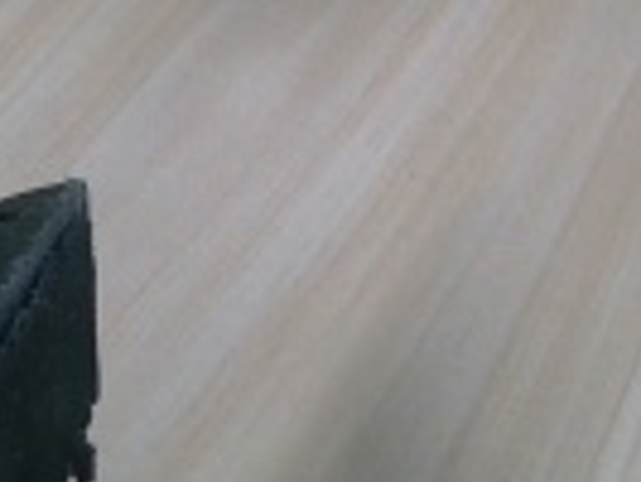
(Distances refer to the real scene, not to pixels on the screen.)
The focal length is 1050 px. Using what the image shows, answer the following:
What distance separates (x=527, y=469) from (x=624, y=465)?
0.054ft

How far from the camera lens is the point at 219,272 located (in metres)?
0.182

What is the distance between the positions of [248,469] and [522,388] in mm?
48

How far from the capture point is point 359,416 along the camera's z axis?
0.172 metres

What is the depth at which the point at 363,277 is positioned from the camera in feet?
0.606

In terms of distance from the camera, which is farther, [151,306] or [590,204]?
[590,204]

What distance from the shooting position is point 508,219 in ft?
0.638

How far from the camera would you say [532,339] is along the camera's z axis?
18.2 centimetres

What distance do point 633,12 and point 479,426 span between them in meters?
0.104

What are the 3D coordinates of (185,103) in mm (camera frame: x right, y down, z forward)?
(-26, -26, 199)

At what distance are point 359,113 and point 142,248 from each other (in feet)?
0.166

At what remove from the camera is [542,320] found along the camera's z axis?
0.605ft

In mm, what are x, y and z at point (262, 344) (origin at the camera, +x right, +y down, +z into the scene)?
(-10, 17, 176)

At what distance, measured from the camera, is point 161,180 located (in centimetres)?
18.9

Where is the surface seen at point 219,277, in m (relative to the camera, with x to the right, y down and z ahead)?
(-0.017, 0.006, 0.181)

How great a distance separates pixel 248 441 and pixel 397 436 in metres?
0.024

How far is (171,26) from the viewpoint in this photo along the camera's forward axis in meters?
0.207

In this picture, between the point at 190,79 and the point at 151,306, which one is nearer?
the point at 151,306

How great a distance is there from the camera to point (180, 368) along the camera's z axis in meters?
0.172

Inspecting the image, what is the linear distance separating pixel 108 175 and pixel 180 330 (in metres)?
0.033
